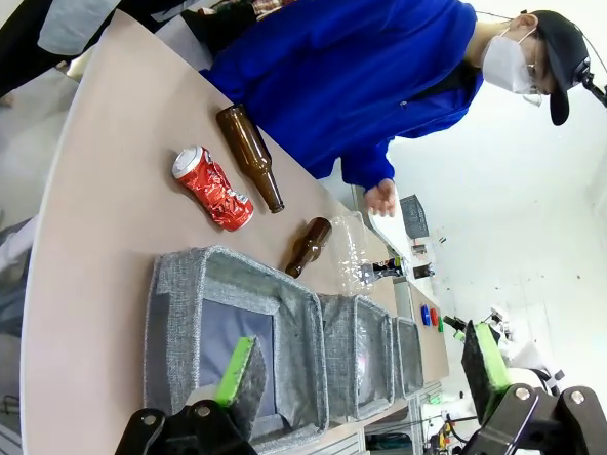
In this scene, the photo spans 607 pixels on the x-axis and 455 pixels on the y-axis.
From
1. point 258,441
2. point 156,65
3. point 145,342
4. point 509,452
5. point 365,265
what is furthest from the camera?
point 365,265

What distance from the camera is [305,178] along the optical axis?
0.842 metres

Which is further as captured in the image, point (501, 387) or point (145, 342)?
point (145, 342)

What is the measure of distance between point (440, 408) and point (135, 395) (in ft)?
6.927

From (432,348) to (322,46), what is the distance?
6.628 ft

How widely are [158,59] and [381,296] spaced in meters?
0.941

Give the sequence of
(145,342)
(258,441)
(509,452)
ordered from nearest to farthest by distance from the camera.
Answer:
(509,452), (145,342), (258,441)

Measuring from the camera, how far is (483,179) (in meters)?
3.193

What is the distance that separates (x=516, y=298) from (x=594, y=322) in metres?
0.838

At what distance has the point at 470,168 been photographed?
10.245ft

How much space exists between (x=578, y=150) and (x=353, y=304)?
10.619ft

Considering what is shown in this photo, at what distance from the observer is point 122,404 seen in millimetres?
303

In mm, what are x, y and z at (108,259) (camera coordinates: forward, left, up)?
(339, 197, -31)

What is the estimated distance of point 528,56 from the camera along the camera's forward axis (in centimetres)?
60.8

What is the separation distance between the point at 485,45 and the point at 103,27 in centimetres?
72.9

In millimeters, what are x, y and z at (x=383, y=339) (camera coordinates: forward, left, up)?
(841, -192, -265)

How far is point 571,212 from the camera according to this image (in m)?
3.040

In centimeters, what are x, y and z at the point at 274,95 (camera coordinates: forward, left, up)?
(70.4, 5.7, 26.1)

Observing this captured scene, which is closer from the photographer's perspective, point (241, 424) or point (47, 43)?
point (241, 424)

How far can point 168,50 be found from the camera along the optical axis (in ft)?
1.655

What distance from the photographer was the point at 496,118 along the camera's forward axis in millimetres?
2610

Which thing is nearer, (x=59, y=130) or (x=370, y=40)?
(x=370, y=40)

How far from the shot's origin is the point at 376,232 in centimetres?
141.8
